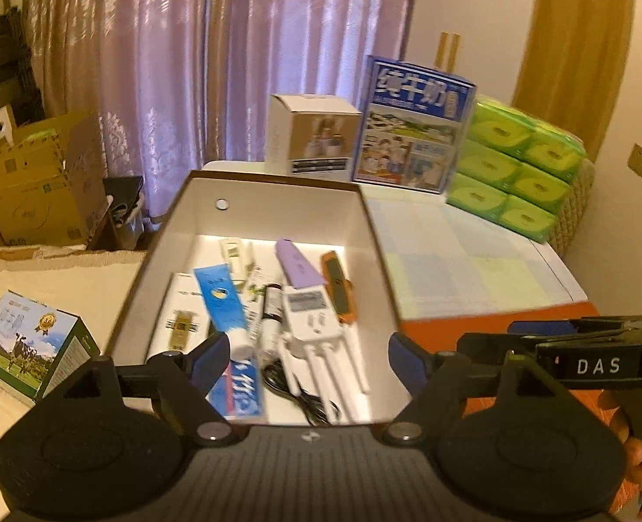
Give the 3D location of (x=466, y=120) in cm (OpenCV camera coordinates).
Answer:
(32.0, -30.4, 61.3)

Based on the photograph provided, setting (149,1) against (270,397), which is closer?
(270,397)

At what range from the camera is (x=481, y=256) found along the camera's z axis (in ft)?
1.905

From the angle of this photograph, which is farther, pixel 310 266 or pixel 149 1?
pixel 149 1

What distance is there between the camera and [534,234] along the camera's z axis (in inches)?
25.34

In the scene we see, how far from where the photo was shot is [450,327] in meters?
0.441

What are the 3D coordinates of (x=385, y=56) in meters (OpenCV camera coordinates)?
(0.313, -0.962, 1.292)

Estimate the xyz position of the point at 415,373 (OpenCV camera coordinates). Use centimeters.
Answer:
(3.2, 3.8, 10.3)

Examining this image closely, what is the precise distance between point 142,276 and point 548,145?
2.406ft

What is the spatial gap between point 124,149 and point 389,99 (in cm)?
144.3

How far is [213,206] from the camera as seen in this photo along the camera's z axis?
1.545 feet

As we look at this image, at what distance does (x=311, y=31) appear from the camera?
3.859ft

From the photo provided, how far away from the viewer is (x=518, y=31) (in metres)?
0.592

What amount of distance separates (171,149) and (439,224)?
139.7 centimetres

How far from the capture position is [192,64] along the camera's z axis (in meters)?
1.199

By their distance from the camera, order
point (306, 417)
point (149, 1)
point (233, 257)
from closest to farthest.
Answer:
point (306, 417) < point (233, 257) < point (149, 1)

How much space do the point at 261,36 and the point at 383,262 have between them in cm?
132.9

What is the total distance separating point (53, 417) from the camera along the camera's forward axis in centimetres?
4.9

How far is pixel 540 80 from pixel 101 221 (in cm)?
153.8

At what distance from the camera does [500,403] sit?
64 mm

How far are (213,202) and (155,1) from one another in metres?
1.274

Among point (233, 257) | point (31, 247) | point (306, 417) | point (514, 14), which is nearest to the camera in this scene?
point (306, 417)

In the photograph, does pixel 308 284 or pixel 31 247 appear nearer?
pixel 308 284
